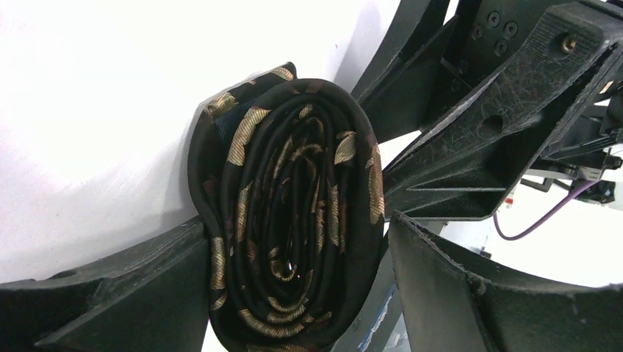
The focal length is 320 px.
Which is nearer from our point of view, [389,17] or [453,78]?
[453,78]

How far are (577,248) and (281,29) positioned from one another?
292.5cm

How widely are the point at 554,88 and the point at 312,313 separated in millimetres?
124

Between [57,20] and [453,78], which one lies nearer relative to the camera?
[57,20]

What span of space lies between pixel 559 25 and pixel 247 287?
0.488 ft

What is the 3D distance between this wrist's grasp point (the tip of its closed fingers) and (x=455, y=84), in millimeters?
109

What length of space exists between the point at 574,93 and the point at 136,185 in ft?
0.539

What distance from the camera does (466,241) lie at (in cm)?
62.1

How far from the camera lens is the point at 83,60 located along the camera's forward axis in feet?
0.312

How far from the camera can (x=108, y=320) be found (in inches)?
2.60

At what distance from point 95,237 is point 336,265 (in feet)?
0.291

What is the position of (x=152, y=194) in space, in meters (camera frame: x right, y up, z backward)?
(-0.063, -0.006, -0.122)

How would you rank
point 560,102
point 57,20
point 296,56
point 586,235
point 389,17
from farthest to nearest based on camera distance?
point 586,235, point 389,17, point 296,56, point 560,102, point 57,20

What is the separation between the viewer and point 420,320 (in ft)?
0.323

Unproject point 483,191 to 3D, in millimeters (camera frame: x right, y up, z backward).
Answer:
(90, -6, -170)

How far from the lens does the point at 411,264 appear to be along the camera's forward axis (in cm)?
10.7

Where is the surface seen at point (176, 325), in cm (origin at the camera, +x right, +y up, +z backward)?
(-4.3, -4.5, -9.7)

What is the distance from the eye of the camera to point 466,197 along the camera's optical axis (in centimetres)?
17.2

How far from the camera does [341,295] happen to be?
0.129 meters

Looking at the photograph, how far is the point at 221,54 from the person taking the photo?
129 millimetres

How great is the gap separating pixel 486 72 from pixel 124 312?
17.3 cm

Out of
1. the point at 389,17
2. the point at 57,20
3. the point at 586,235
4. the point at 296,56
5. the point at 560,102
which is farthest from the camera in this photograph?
the point at 586,235

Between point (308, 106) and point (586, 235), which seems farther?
point (586, 235)

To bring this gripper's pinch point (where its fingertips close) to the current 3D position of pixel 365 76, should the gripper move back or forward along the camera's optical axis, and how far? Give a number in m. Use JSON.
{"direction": "forward", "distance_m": 0.032}

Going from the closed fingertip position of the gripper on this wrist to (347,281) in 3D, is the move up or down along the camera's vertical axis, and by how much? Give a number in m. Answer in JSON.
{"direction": "down", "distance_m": 0.024}

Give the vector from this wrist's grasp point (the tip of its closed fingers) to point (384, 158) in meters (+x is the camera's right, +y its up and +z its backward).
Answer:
(0.062, 0.034, -0.116)

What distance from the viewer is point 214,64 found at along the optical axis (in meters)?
0.128
